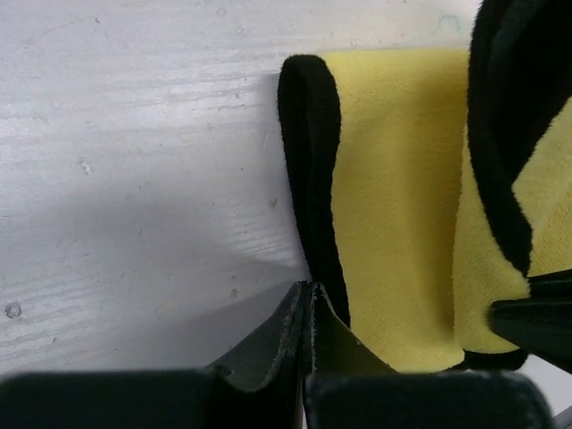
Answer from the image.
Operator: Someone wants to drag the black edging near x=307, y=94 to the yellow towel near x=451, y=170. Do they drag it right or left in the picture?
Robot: right
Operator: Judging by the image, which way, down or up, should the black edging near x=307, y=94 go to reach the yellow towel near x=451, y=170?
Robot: down
